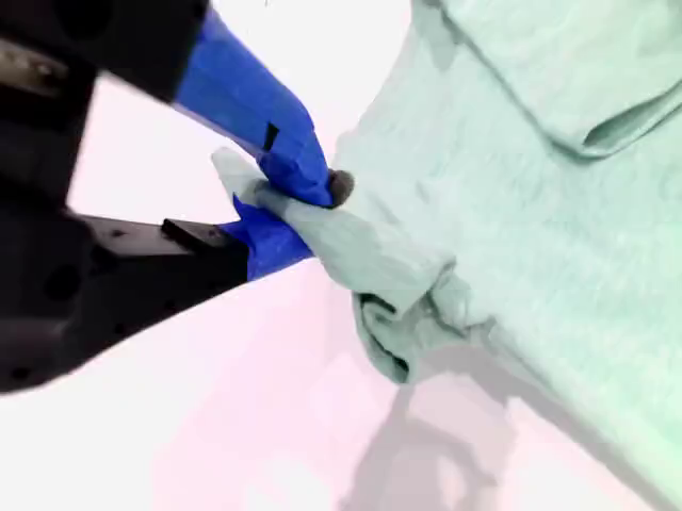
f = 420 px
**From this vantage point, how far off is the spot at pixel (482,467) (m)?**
Close to 0.109 m.

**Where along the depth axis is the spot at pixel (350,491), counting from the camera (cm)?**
Approximately 13.3 cm.

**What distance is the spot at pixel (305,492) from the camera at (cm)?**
About 14.5 cm from the camera.

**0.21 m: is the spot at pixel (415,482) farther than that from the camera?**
No.

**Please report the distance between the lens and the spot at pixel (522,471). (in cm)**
Estimated at 10.3 cm.

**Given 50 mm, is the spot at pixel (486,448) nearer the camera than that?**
No.

